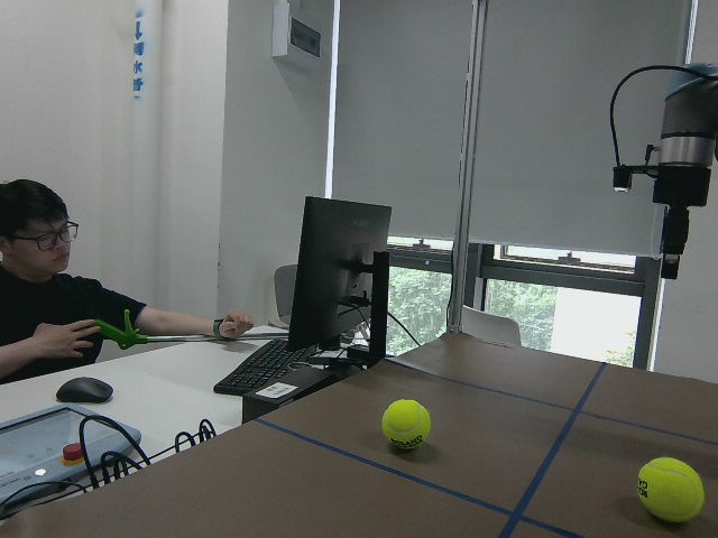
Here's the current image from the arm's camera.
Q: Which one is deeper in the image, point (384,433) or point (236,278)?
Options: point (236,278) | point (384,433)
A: point (236,278)
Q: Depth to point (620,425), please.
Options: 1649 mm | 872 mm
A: 872 mm
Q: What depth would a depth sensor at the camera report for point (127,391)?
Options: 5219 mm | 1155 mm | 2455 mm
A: 1155 mm
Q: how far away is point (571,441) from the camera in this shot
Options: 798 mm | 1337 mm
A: 798 mm
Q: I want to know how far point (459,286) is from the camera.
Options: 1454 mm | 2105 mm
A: 1454 mm
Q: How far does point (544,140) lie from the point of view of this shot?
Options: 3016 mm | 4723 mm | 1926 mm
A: 1926 mm
